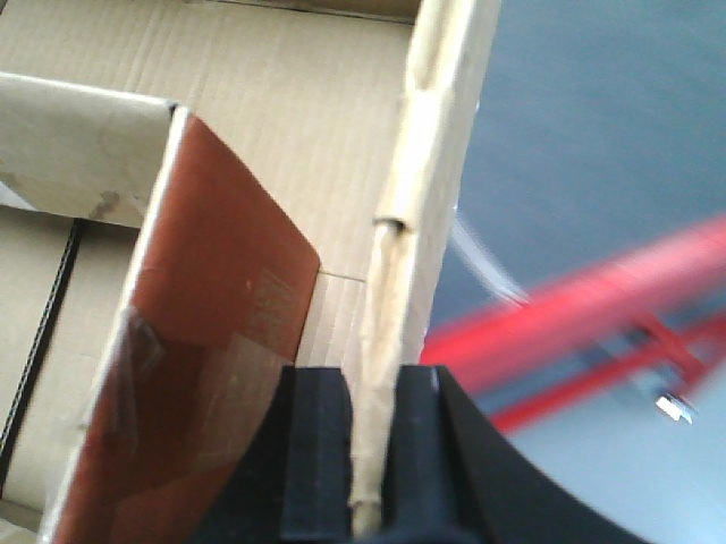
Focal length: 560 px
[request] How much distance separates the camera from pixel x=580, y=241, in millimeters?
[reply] 604 millimeters.
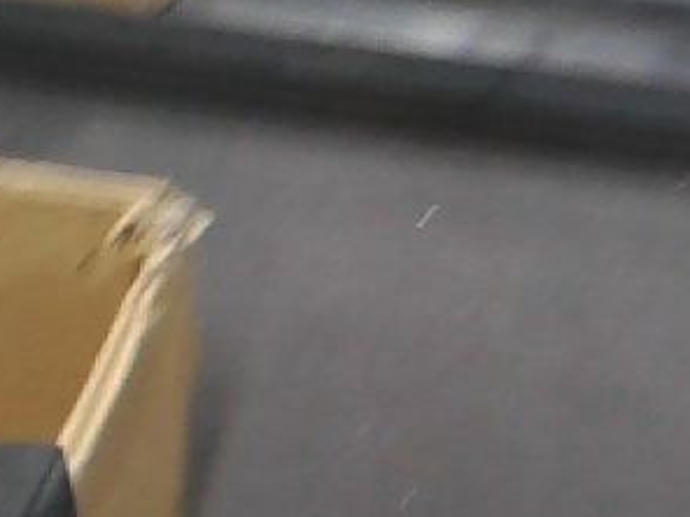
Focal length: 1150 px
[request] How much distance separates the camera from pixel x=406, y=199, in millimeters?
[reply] 882 millimeters.
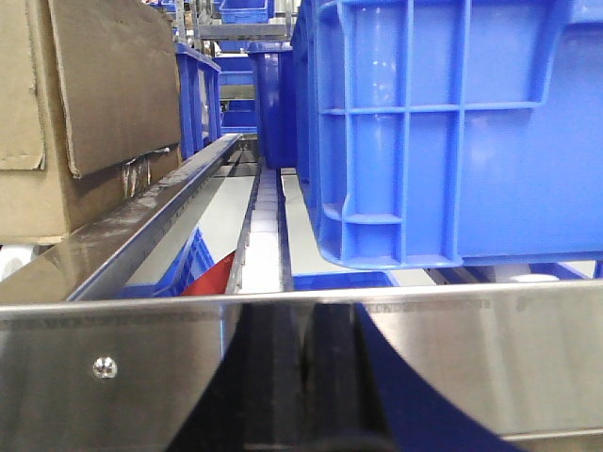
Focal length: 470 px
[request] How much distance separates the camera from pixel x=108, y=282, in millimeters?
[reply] 249 millimeters.
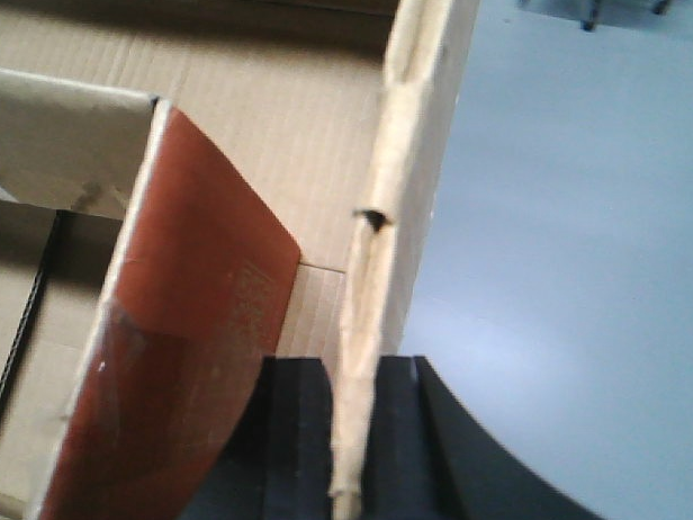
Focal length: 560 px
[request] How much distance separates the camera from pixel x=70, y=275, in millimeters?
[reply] 287 millimeters.
